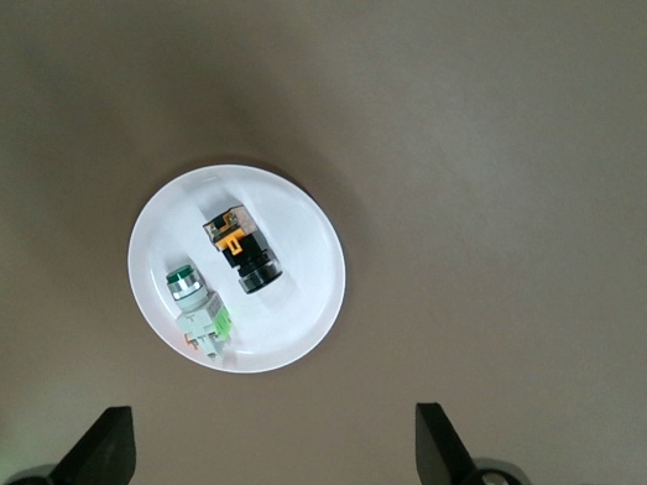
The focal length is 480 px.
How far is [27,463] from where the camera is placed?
0.486 meters

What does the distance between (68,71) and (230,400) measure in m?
0.318

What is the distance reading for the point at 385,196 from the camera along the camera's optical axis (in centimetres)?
38.7

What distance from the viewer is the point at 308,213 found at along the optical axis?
0.384 metres

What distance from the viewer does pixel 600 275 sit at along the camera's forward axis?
0.396 metres

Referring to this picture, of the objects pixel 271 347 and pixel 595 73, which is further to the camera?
pixel 271 347

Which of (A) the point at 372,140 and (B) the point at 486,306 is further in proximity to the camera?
(B) the point at 486,306

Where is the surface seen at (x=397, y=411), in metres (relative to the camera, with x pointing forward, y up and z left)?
(0.443, -0.155, -0.068)

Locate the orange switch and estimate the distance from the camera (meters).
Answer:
(240,250), 0.363 meters

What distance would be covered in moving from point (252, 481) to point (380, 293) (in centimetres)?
23.8

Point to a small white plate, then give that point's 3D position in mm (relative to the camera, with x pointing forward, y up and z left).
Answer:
(303,298), at (410, -48, 17)

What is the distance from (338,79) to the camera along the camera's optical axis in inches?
14.27

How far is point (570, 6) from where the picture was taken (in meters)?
0.340

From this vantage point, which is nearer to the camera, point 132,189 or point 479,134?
point 479,134

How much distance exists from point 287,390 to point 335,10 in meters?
0.324

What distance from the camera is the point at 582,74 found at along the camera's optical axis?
1.158 feet

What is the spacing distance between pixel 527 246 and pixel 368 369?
0.563 feet

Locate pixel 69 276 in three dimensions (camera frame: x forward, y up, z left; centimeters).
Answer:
(42.1, -3.1, 22.9)

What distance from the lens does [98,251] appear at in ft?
1.356
